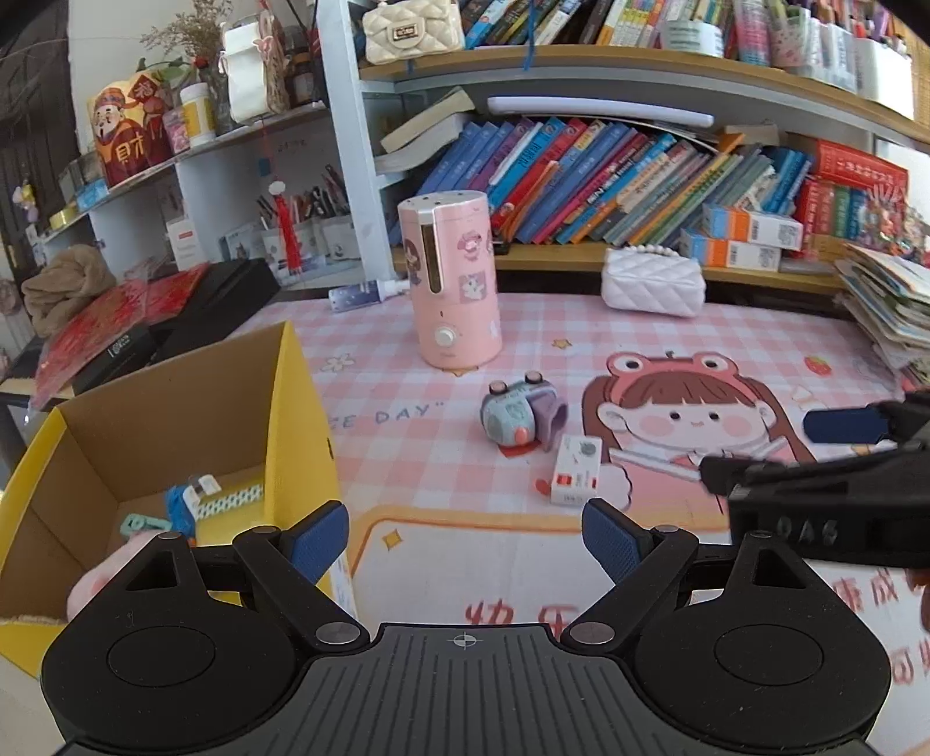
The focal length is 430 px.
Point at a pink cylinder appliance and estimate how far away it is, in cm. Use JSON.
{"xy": [454, 287], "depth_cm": 37.5}
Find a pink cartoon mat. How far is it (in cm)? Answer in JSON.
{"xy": [726, 348], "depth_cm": 41.1}
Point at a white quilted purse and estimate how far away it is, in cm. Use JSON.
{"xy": [651, 282], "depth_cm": 44.6}
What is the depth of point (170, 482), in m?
0.318
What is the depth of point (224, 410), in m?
0.300
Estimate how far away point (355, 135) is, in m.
0.478
